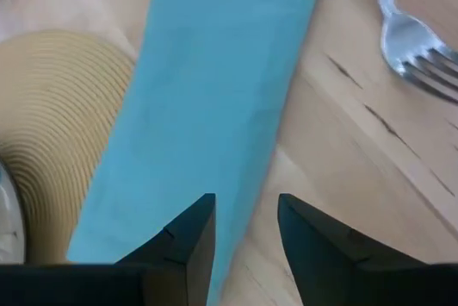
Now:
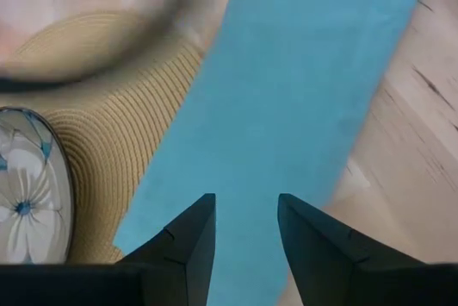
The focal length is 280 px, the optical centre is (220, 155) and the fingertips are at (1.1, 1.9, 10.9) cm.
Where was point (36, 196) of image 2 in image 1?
out of view
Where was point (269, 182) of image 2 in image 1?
[205, 179]
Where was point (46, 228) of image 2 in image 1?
[4, 252]
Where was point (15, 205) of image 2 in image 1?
out of view
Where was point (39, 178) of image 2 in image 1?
out of view
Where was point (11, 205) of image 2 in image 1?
out of view
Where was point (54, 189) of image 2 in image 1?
[7, 212]
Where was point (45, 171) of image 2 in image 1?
out of view
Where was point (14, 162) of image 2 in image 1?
out of view
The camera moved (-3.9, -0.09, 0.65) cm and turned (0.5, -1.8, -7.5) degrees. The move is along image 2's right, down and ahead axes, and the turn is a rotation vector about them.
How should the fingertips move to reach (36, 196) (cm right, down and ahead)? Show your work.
In image 1: out of view, so can't triangulate
Depth by eye ≈ 24.7 cm
Right of the camera ≈ -16.4 cm
Down from the camera ≈ 3.7 cm
From the fingertips = (right, down, depth) - fingertips = (-16.4, 3.7, 24.7) - (1.1, 1.9, 10.9) = (-17.5, 1.8, 13.8) cm
Would the fingertips close on that exact spot? no
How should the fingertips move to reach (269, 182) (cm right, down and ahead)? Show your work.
In image 1: (205, 179)
Lens distortion: small
Corrected for the turn = (205, 179) rotated by (-0.5, 1.8, 7.5) degrees = (211, 180)
Disparity in x = 211 - 269 = -58 px
Pixels from centre = 211 - 220 = -9 px
Depth = (focal length × move right - pixels from centre × move ahead) / disparity = (280 × (-3.9) - (-9) × 0.65) / (-58) = (-1092 - (-5.85)) / (-58) = -1086.15 / (-58) = 18.7 cm
Right of the camera = (x - centre x) × depth / focal length = (269 - 220) × 18.7 / 280 = 3.3 cm
Down from the camera = (y - centre y) × depth / focal length = (182 - 155) × 18.7 / 280 = 1.8 cm
From the fingertips = (right, down, depth) - fingertips = (3.3, 1.8, 18.7) - (1.1, 1.9, 10.9) = (2.2, -0.1, 7.8) cm
Would the fingertips close on that exact spot? no
